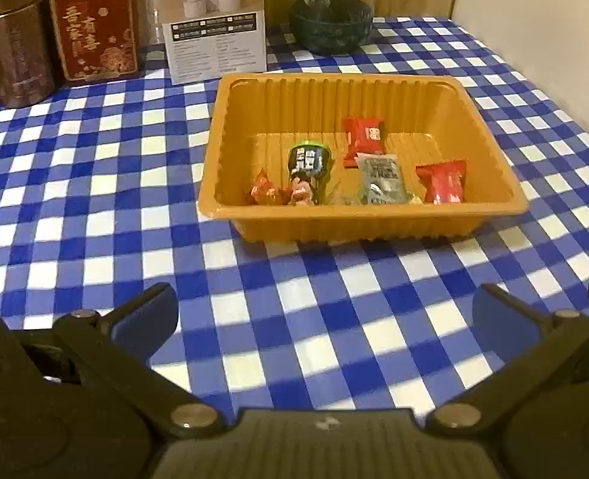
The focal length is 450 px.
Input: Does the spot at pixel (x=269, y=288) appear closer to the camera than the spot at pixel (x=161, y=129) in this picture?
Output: Yes.
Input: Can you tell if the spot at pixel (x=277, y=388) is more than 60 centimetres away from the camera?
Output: No.
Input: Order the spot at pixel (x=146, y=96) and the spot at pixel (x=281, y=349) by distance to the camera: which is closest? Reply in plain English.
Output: The spot at pixel (x=281, y=349) is in front.
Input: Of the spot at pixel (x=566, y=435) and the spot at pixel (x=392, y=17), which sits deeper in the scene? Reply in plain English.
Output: The spot at pixel (x=392, y=17) is deeper.
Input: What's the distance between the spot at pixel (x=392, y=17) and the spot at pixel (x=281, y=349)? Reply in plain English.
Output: The distance is about 64.1 centimetres.
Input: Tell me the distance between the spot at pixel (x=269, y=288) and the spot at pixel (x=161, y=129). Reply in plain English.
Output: I get 25.3 centimetres.
